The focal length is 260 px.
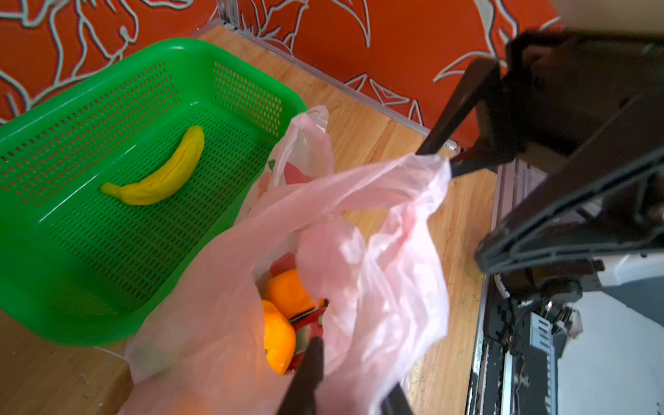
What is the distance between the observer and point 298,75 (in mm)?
584

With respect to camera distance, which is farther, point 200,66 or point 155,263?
point 200,66

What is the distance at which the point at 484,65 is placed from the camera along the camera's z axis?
0.146 metres

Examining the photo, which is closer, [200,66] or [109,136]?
[109,136]

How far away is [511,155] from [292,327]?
0.251m

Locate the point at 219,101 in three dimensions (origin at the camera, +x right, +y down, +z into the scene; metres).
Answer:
(-0.204, -0.181, 0.481)

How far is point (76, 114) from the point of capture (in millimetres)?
344

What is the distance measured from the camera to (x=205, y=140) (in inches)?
17.84

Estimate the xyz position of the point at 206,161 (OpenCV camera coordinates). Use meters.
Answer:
(-0.204, -0.071, 0.436)

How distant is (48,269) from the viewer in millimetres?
331

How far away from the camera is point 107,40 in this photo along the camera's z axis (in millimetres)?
458

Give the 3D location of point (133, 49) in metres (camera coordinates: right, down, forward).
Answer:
(-0.374, -0.280, 0.501)

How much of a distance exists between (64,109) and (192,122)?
16.1 cm

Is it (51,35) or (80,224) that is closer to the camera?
(80,224)

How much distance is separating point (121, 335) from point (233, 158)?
0.907 ft

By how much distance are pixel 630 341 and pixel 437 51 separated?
0.598 m

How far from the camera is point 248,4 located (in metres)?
0.609

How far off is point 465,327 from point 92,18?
741mm

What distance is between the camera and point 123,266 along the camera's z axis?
34.7 cm

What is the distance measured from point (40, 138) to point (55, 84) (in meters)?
0.165

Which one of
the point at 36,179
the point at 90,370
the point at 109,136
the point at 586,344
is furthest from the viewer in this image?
the point at 586,344

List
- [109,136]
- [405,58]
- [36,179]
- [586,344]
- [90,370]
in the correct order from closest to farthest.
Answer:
1. [90,370]
2. [36,179]
3. [109,136]
4. [586,344]
5. [405,58]

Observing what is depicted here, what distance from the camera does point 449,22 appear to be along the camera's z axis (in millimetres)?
473
